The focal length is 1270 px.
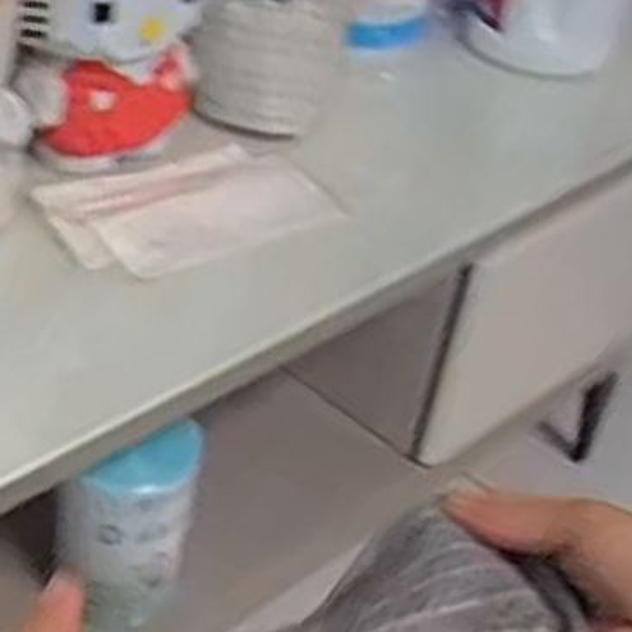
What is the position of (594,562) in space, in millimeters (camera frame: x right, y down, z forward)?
(97, 87, 458)

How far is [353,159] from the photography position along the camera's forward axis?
4.059 ft

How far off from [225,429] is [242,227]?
0.208m

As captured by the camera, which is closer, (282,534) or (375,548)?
(375,548)

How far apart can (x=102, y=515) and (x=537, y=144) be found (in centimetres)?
61.3

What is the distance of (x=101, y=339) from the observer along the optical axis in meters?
0.975

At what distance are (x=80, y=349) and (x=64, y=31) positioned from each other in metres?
0.245

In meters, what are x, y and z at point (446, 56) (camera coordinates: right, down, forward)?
(0.112, -0.227, 1.174)

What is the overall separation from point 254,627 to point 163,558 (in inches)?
6.21

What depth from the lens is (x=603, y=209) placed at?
1128 mm

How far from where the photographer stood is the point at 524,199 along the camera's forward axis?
131.4cm

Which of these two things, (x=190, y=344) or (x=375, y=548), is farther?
(x=190, y=344)

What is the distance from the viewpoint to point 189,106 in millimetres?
985

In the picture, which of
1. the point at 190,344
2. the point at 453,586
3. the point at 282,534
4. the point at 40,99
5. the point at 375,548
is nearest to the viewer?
the point at 453,586

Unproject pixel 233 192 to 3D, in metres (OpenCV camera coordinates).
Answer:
(-0.061, -0.091, 0.954)

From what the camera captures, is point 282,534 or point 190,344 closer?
point 190,344

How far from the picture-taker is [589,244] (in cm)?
116.0

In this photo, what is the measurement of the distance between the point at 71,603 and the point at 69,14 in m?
0.548

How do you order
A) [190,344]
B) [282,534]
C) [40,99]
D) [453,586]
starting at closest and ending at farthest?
[453,586] → [40,99] → [190,344] → [282,534]

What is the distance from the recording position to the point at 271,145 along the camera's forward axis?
102.3cm

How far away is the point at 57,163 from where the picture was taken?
94.2 centimetres

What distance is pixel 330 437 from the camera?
107.5 centimetres

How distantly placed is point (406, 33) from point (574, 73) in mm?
177
